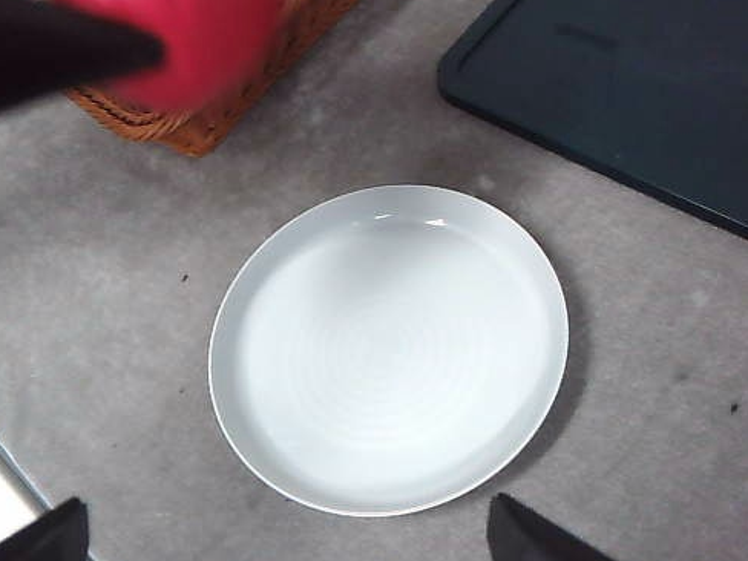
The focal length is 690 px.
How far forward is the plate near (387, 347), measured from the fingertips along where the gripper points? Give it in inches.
9.3 in
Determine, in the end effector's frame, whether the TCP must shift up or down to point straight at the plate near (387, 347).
down
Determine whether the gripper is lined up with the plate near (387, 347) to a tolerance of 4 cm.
no
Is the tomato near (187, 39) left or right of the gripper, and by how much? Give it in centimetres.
left by 3.4 cm
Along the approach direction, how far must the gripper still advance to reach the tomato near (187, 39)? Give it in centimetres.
14.9 cm
